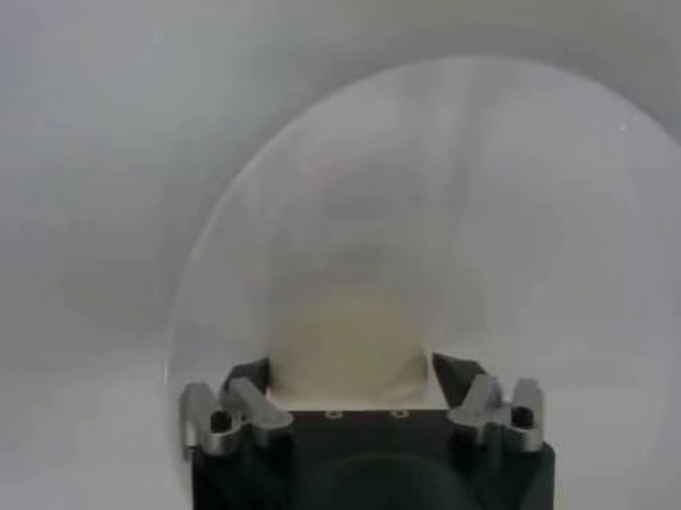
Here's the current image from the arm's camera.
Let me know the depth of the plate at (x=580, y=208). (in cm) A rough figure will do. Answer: 25 cm
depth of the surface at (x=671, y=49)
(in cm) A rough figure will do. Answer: 26 cm
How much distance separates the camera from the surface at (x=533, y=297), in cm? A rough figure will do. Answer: 25 cm
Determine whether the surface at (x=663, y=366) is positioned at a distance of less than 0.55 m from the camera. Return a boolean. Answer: true
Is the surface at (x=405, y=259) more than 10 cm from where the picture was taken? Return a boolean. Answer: true
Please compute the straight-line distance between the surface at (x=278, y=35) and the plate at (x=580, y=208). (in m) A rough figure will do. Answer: 0.18 m
